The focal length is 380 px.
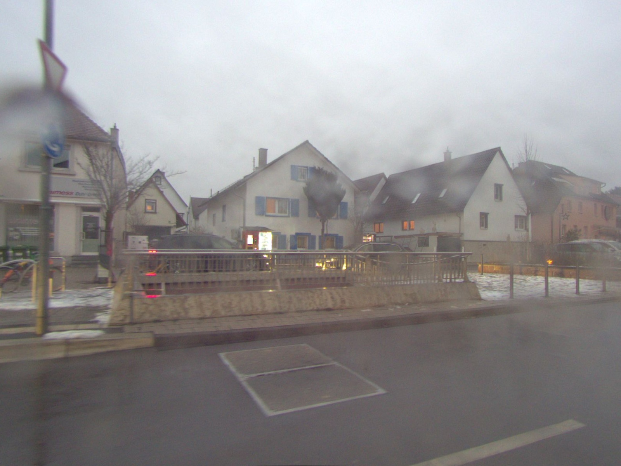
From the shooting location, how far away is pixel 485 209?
32.2 metres

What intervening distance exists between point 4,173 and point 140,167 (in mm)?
9497

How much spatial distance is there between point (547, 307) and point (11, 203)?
22.0 m

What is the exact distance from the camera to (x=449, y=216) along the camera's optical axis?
106 ft

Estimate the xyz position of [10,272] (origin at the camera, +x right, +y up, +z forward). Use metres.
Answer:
(-7.48, -0.95, 9.38)

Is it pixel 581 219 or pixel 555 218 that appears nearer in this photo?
pixel 555 218

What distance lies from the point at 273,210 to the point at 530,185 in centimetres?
1457

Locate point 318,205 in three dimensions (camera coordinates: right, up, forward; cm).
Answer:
(47, 165, 2406)

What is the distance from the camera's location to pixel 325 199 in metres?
23.7

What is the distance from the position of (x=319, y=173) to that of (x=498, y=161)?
18.1 meters

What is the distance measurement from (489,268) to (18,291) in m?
18.3

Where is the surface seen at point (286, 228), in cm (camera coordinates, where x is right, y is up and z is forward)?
(-159, 25, 2517)

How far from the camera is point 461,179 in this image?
33.3 metres

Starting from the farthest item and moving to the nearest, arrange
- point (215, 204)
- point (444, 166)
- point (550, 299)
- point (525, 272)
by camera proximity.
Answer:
1. point (444, 166)
2. point (215, 204)
3. point (525, 272)
4. point (550, 299)

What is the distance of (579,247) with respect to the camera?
16.2 metres

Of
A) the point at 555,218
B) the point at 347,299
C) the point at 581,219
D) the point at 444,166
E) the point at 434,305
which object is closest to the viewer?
the point at 347,299

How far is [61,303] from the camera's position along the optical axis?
709 centimetres

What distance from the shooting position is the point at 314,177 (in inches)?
937

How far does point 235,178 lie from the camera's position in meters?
24.1

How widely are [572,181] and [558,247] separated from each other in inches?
1484

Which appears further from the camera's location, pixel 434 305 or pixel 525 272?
pixel 525 272

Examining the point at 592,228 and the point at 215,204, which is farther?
the point at 592,228

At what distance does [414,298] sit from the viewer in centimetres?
809
